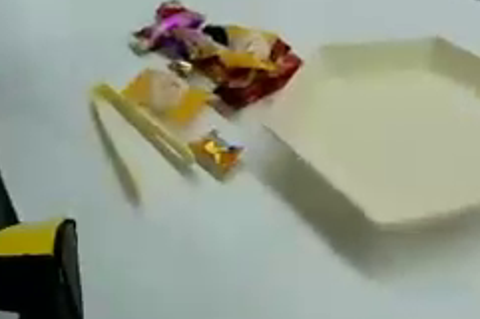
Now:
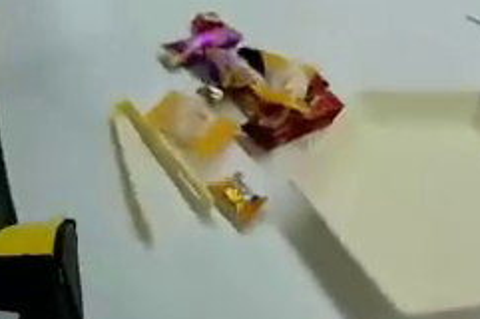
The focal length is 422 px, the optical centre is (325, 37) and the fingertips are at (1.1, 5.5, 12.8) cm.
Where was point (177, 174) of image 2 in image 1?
[158, 139]
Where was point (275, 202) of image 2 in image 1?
[251, 150]
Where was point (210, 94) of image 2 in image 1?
[180, 68]
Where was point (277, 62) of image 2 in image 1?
[239, 32]
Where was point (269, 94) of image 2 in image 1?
[235, 59]
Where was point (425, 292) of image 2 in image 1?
[398, 202]
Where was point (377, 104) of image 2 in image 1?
[337, 56]
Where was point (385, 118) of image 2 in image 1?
[346, 67]
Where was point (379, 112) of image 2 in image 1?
[339, 63]
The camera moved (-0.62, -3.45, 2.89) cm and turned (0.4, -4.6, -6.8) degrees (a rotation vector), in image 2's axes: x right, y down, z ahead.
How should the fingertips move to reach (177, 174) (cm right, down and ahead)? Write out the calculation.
In image 1: (158, 139)
Lens distortion: too large to triangulate
Depth by eye ~ 28.9 cm
Right of the camera ~ -11.0 cm
Down from the camera ~ 10.2 cm
From the fingertips = (right, down, depth) - fingertips = (-11.0, 10.2, 28.9) - (1.1, 5.5, 12.8) = (-12.1, 4.7, 16.1) cm
Is that point where the fingertips would close? no
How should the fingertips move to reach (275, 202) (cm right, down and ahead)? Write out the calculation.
In image 1: (251, 150)
Lens distortion: too large to triangulate
Depth by eye ~ 27.8 cm
Right of the camera ~ -3.5 cm
Down from the camera ~ 11.5 cm
From the fingertips = (right, down, depth) - fingertips = (-3.5, 11.5, 27.8) - (1.1, 5.5, 12.8) = (-4.6, 6.0, 15.0) cm
Is that point where the fingertips would close? no
